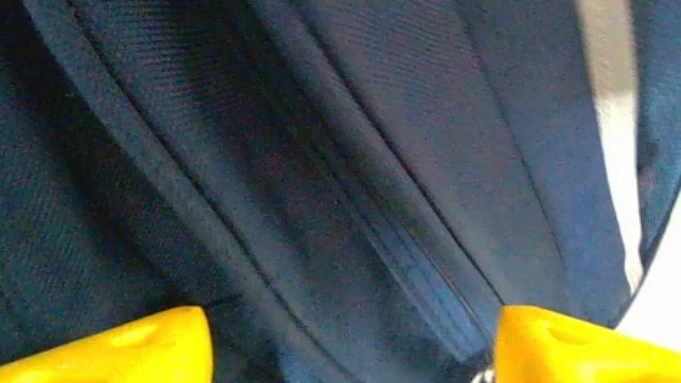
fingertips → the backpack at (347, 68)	1.7 in.
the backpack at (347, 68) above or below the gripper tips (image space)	Above.
